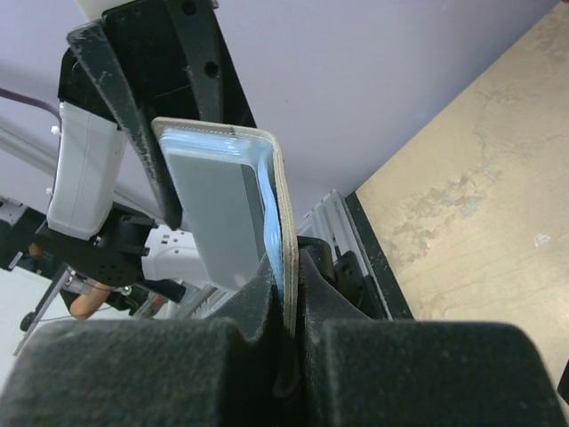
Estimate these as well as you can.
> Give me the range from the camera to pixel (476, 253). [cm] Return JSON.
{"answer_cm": 44.6}
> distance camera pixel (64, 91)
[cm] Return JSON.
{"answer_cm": 29.6}
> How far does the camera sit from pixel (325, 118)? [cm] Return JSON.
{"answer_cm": 66.7}
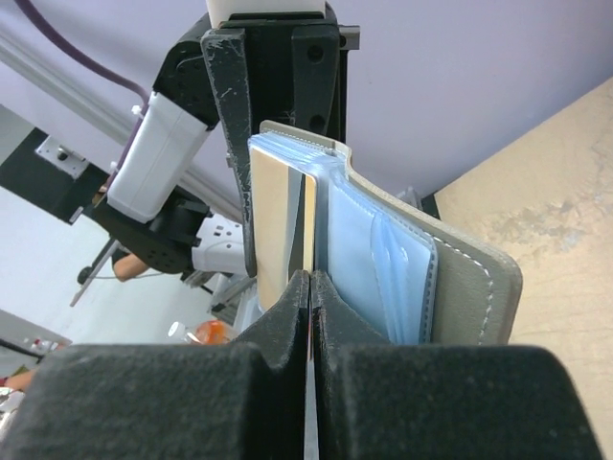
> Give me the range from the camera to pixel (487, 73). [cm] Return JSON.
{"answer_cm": 56.3}
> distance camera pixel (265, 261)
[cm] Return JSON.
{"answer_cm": 18.9}
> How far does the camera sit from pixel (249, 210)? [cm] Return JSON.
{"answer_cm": 19.6}
